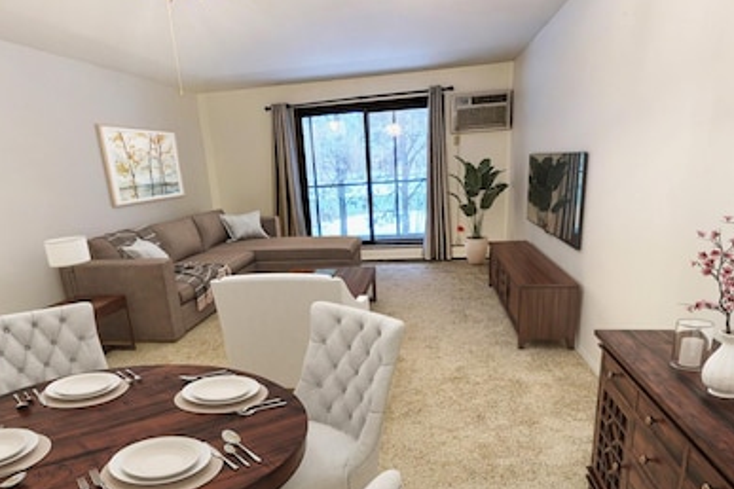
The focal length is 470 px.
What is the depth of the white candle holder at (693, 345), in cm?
155.1
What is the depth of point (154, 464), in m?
1.200
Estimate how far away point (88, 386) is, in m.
1.628
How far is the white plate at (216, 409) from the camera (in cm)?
149.1
